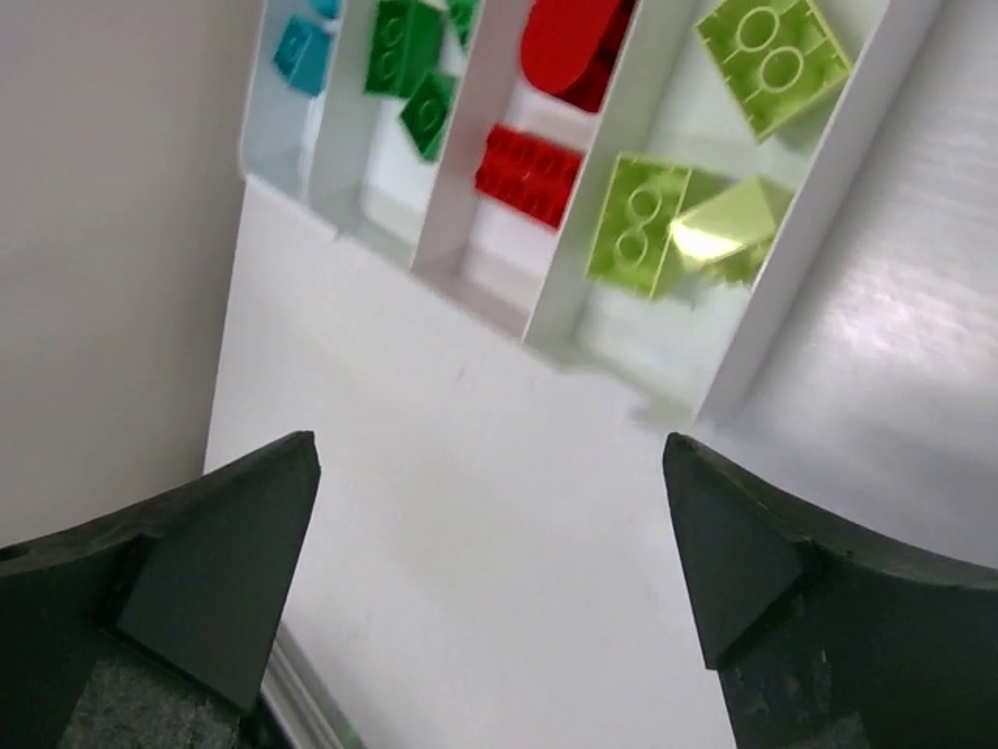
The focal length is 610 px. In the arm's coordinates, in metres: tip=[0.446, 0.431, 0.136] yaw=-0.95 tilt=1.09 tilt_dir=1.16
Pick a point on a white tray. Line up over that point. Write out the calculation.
White tray: pixel (691, 350)
Where the gripper would land: (713, 421)
Error right in the picture ~ -0.008 m
Error up in the picture ~ 0.027 m
Picture right, in the arm's axes = (cos(yaw), sin(yaw)) = (cos(-0.95), sin(-0.95)) = (0.582, -0.813)
Picture up, in the arm's axes = (-sin(yaw), cos(yaw)) = (0.813, 0.582)
Move = error right * picture right + error up * picture up = -0.008 * (0.582, -0.813) + 0.027 * (0.813, 0.582) = (0.017, 0.022) m
New position = tip + move = (0.446, 0.431) + (0.017, 0.022) = (0.463, 0.453) m
Length of the move = sqrt(0.017**2 + 0.022**2) = 0.028 m
Already lined up (within 0.02 m)? 0.028 >= 0.02, so no
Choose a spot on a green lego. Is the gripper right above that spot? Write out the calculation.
Green lego: pixel (407, 42)
Where the gripper would land: (713, 421)
Error right in the picture ~ -0.141 m
Error up in the picture ~ 0.181 m
Picture right, in the arm's axes = (cos(yaw), sin(yaw)) = (cos(-0.95), sin(-0.95)) = (0.582, -0.813)
Picture up, in the arm's axes = (-sin(yaw), cos(yaw)) = (0.813, 0.582)
Move = error right * picture right + error up * picture up = -0.141 * (0.582, -0.813) + 0.181 * (0.813, 0.582) = (0.065, 0.220) m
New position = tip + move = (0.446, 0.431) + (0.065, 0.220) = (0.511, 0.651) m
Length of the move = sqrt(0.065**2 + 0.220**2) = 0.229 m
Lined up (within 0.02 m)? 0.229 >= 0.02, so no
